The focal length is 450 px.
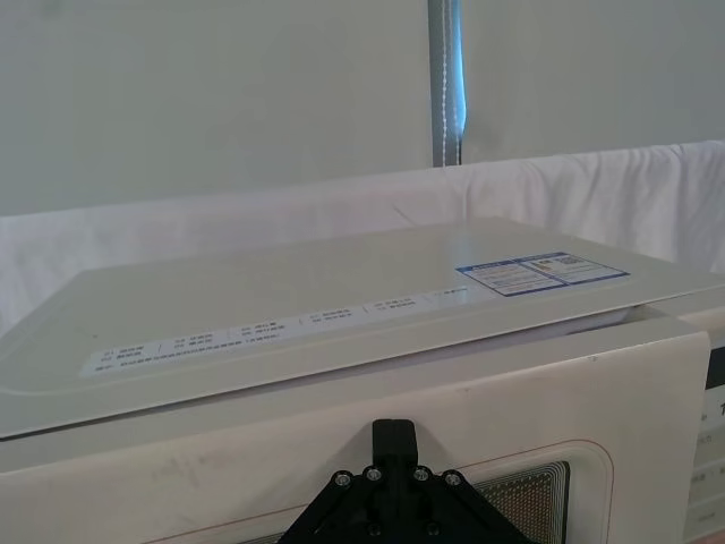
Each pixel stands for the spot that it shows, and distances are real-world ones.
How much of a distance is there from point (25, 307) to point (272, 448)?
0.42m

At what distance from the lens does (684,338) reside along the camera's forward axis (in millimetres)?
203

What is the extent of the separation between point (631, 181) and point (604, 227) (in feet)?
0.25

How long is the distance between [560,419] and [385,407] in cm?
7.9

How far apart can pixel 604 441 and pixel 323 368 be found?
134 millimetres

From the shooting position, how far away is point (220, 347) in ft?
0.72

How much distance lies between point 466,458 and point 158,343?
16.0 cm

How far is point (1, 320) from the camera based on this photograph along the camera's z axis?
1.472 feet

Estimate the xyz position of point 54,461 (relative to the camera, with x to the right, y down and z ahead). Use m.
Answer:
(-0.109, 0.066, 0.156)

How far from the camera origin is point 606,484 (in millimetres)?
213

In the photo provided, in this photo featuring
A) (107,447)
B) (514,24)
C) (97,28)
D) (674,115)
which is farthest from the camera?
(674,115)

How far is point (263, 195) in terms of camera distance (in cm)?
50.0

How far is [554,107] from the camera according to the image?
0.85m

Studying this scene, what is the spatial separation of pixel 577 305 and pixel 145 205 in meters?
0.43

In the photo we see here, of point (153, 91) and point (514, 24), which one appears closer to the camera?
point (153, 91)

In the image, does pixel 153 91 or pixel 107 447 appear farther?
pixel 153 91

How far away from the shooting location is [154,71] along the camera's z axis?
0.67 meters

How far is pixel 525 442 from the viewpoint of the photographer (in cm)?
19.1

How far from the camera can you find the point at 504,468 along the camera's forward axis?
7.55 inches

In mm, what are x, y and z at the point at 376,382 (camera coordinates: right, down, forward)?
(5, 45, 184)

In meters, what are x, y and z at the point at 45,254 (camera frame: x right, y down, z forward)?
(-0.322, -0.019, 0.447)

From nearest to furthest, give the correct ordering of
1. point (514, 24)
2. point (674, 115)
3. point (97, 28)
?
point (97, 28)
point (514, 24)
point (674, 115)

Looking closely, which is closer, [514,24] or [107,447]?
[107,447]
